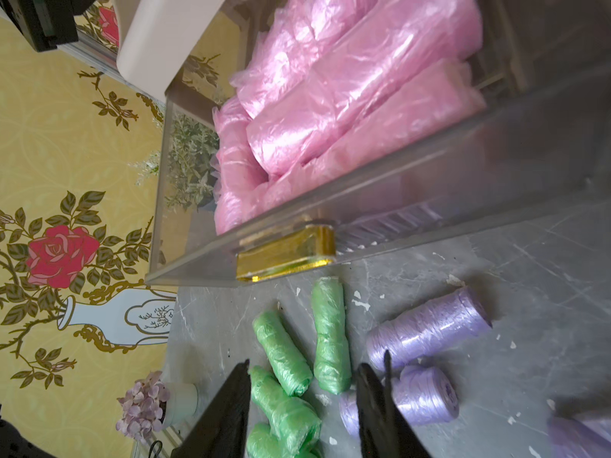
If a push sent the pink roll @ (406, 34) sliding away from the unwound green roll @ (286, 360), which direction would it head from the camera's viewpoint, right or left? right
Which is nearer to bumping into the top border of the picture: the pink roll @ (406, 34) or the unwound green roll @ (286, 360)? the pink roll
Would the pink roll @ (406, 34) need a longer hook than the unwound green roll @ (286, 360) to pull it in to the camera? no
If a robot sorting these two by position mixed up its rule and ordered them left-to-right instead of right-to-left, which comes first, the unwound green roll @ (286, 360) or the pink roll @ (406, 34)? the unwound green roll
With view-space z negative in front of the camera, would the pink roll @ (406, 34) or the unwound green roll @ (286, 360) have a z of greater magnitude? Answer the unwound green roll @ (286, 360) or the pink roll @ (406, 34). the unwound green roll
